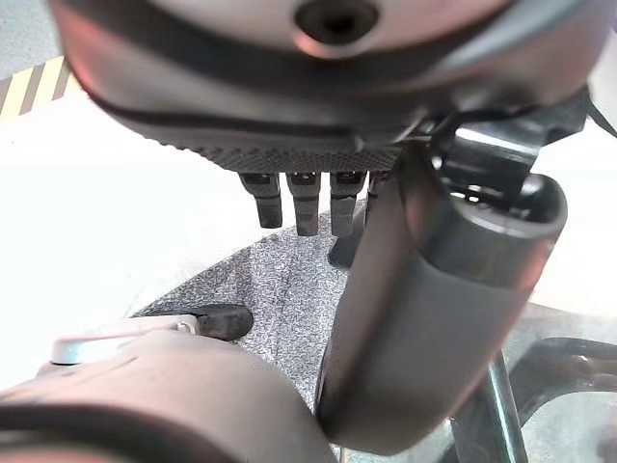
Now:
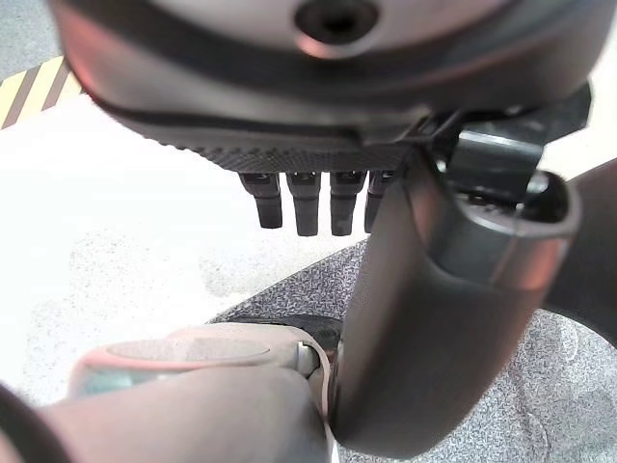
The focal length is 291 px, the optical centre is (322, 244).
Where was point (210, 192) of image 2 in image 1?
[119, 210]
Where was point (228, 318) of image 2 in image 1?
[143, 315]
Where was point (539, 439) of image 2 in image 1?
hidden
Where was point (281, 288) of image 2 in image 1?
[189, 286]
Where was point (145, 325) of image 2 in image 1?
[66, 328]
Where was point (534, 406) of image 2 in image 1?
hidden
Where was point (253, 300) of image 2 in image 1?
[164, 297]
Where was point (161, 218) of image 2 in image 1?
[74, 236]
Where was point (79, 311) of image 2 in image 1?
[2, 322]
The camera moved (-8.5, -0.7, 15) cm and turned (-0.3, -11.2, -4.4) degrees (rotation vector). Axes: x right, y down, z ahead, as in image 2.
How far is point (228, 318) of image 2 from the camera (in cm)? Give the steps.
In image 1: (143, 315)
Lens distortion: small
With the camera's turn undone = (143, 315) rotated by (0.3, 11.2, 4.4) degrees = (210, 296)
Parallax in y = 296 - 318 = -22 px
Pixels from centre = 296 - 244 = 52 px
Depth = (focal length × move down - pixels from centre × move ahead) / parallax = (291 × (-0.7) - 52 × 15) / (-22) = (-203.7 - 780) / (-22) = -983.7 / (-22) = 44.7 cm
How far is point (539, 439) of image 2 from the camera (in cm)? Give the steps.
In image 1: hidden, so can't triangulate
Estimated depth ≈ 49.4 cm
